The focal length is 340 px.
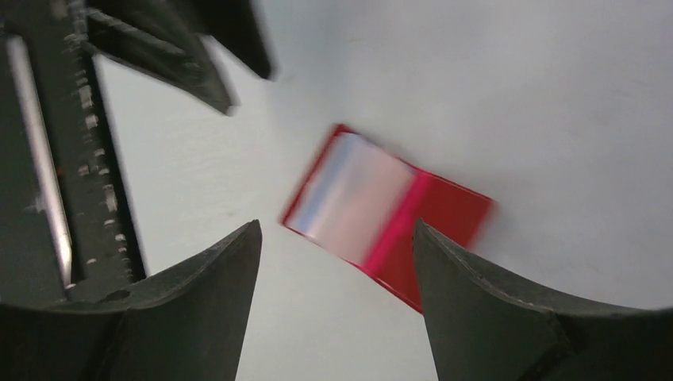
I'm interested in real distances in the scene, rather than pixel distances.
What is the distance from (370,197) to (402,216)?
0.111ft

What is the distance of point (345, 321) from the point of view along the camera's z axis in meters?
0.305

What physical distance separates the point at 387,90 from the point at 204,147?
174mm

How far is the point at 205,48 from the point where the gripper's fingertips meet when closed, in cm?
11.2

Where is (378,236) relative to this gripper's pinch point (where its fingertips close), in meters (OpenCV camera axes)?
(0.036, 0.024, 0.152)

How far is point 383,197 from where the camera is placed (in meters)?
0.307

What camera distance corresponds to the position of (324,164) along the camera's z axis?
309 mm

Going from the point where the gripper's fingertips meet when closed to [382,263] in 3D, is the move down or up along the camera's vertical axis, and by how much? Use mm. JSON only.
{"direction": "down", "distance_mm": 45}

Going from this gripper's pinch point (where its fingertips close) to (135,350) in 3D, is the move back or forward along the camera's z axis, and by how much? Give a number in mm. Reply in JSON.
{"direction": "back", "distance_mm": 92}

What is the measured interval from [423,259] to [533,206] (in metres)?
0.225

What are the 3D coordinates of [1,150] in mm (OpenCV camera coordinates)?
(-307, -37, 308)

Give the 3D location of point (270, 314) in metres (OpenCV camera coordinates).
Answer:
(-0.062, 0.111, 0.306)

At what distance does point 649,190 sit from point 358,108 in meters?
0.272

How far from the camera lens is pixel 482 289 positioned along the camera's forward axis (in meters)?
0.079

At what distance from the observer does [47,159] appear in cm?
31.0

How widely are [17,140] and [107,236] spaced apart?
0.394 feet

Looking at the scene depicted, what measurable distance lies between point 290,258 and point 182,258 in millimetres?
97

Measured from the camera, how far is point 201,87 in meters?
0.185

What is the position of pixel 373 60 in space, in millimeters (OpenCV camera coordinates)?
(31, -118, 311)

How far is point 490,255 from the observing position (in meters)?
0.305

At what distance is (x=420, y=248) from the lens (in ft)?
0.446

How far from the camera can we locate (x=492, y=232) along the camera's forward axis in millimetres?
305
